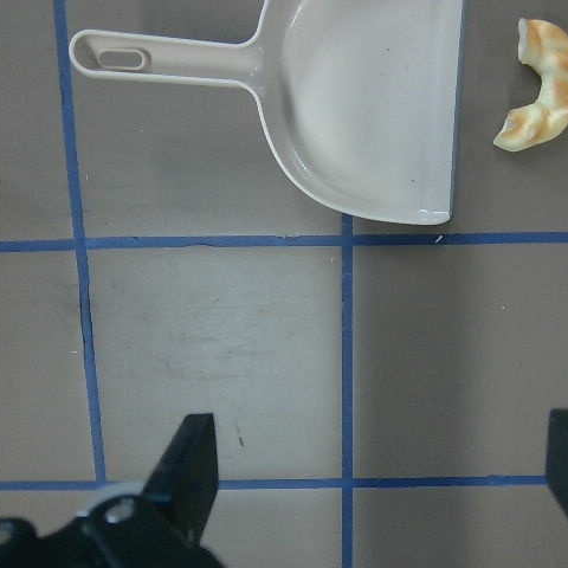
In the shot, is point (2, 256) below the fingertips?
no
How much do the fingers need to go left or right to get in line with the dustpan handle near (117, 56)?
0.18 m to the left
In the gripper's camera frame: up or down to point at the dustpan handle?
up
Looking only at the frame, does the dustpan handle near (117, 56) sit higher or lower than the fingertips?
higher
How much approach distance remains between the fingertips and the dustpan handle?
about 0.28 m
